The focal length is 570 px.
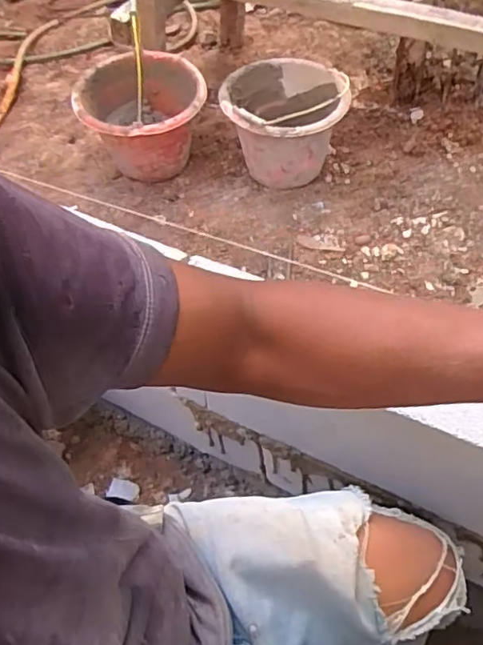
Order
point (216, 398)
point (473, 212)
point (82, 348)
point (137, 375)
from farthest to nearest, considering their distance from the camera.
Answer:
point (473, 212)
point (216, 398)
point (137, 375)
point (82, 348)

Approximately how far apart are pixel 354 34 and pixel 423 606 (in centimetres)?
185.2

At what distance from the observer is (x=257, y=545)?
0.526m

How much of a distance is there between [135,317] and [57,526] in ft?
0.380

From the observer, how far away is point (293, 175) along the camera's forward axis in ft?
4.621

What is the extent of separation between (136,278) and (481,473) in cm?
53.6

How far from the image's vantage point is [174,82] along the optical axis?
1.471 metres

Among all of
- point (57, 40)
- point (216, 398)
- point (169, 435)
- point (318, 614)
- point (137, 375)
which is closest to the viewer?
point (137, 375)

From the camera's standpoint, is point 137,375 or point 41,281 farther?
point 137,375

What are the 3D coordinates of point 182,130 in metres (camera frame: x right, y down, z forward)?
(-0.138, -0.448, 1.351)

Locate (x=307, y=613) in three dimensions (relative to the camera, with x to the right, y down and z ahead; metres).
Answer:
(0.063, 0.279, 0.530)

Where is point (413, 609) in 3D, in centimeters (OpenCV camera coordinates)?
(17.8, 29.7, 57.3)

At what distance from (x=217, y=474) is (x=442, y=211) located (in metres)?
0.818

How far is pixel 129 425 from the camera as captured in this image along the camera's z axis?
1032 mm

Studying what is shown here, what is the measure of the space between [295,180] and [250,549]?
1.071 metres

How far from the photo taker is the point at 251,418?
2.602 feet

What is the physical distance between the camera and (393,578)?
0.565 meters

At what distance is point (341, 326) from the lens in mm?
341

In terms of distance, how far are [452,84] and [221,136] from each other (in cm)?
61.7

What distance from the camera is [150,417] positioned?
3.342 ft

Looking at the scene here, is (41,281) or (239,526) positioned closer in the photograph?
(41,281)

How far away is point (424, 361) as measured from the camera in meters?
0.326
